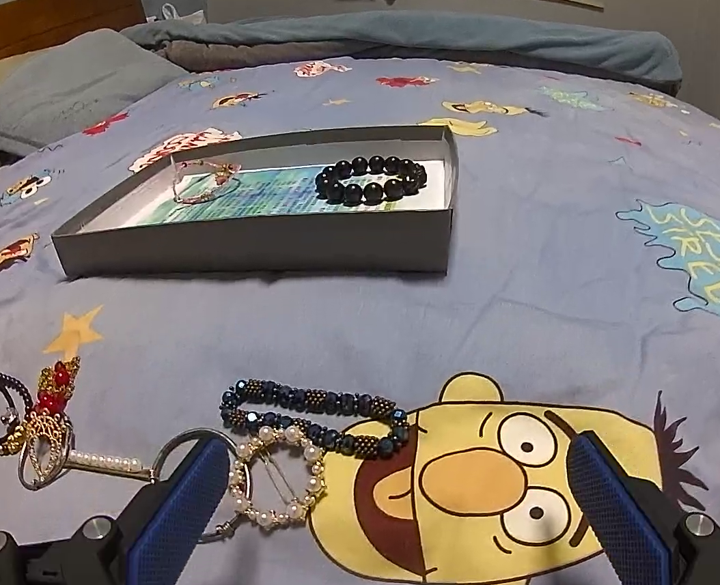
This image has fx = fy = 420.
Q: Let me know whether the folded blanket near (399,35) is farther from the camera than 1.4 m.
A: no
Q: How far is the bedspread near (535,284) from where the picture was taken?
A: 0.212 m
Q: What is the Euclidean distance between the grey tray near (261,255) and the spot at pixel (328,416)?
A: 0.109 m
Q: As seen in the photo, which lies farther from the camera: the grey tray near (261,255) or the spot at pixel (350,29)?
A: the spot at pixel (350,29)
